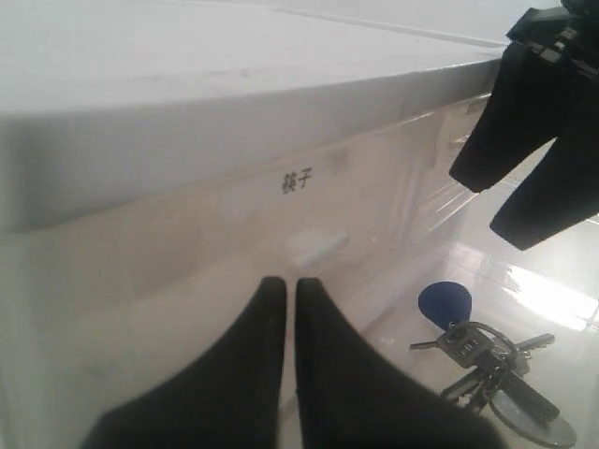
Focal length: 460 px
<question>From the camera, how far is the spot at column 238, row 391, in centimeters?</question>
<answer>Somewhere near 6.6 cm.</answer>
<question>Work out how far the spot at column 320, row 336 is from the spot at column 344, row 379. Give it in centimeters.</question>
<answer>About 1.7 cm apart.</answer>
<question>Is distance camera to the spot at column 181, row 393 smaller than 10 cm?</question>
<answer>Yes.</answer>
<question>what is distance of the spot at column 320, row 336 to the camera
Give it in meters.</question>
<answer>Its depth is about 0.086 m.</answer>
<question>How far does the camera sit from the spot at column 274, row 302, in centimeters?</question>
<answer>Approximately 10.1 cm.</answer>
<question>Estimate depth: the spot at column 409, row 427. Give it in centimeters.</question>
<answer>The spot at column 409, row 427 sits about 5.3 cm away.</answer>
